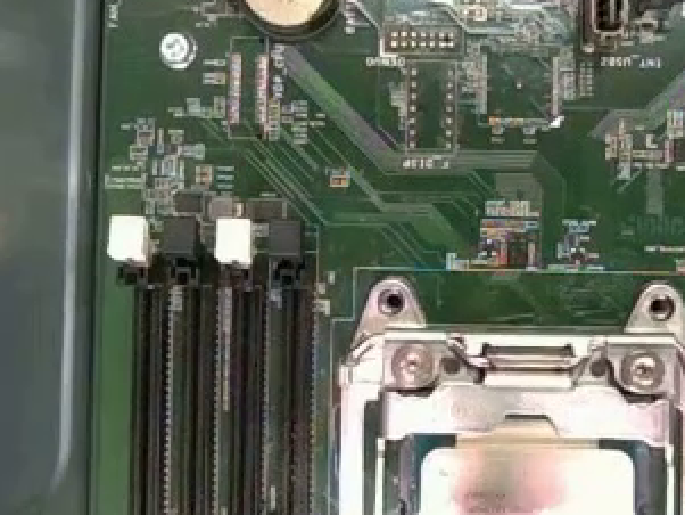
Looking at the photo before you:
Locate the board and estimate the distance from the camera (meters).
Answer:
(474, 144), 0.187 meters

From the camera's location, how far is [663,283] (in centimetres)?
18.2

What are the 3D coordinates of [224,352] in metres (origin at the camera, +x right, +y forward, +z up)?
(-0.024, 0.191, -0.019)

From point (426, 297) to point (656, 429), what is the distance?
0.053m

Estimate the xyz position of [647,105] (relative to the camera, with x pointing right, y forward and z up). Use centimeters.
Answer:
(6.4, 18.2, 3.2)

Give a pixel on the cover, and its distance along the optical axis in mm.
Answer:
(508, 370), 180 mm

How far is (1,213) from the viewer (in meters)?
0.164

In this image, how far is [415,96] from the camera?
0.616 feet

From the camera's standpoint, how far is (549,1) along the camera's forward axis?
0.605 feet

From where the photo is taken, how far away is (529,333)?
0.182m

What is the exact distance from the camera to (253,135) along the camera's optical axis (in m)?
0.192

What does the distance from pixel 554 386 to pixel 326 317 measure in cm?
4.9

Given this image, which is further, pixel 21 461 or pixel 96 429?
pixel 96 429

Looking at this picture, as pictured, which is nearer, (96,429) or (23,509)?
(23,509)

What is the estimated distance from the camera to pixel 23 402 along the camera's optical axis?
0.570 ft

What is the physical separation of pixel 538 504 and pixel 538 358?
0.029 m

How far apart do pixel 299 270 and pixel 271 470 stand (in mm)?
43

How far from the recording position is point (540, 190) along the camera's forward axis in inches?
7.29
